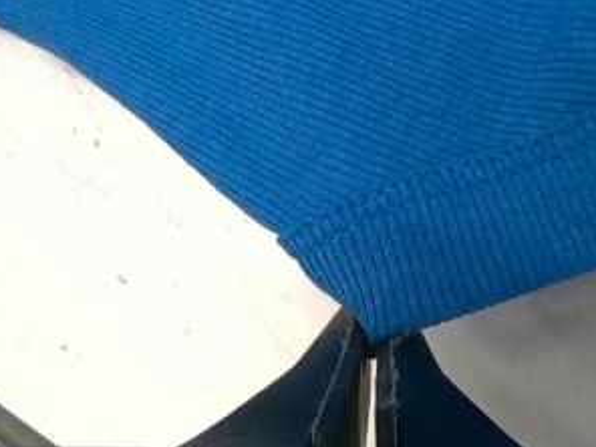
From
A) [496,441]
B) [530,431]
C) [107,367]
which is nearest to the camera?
[496,441]

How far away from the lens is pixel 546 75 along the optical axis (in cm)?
15.2

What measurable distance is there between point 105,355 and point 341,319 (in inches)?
4.98

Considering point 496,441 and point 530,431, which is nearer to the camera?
point 496,441

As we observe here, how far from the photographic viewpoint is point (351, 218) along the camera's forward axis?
15.5 cm

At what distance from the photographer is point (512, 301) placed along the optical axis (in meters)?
0.16

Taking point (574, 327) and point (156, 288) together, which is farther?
point (156, 288)

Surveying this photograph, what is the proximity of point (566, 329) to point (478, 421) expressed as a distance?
0.252 ft

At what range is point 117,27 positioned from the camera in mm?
208

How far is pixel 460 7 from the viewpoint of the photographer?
0.528 feet

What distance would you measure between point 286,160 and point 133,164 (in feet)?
0.18

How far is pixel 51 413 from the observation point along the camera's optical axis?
262 mm

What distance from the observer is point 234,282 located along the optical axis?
0.21 meters

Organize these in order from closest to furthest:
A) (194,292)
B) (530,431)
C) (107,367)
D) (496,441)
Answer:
(496,441), (530,431), (194,292), (107,367)

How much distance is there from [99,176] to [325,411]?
15.2cm

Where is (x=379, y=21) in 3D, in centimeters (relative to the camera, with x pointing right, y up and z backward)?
(1.8, 4.4, -17.1)

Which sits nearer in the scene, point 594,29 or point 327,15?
point 594,29

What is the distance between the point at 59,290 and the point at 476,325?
13.6cm

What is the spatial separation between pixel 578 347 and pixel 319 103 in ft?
0.26

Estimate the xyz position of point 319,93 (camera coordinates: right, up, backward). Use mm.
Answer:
(5, 29, -180)

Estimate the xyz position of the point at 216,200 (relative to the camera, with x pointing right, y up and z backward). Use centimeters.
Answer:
(-2.0, 0.6, -20.5)

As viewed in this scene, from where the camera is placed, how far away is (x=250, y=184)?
0.623 ft

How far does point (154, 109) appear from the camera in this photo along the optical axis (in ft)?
0.66
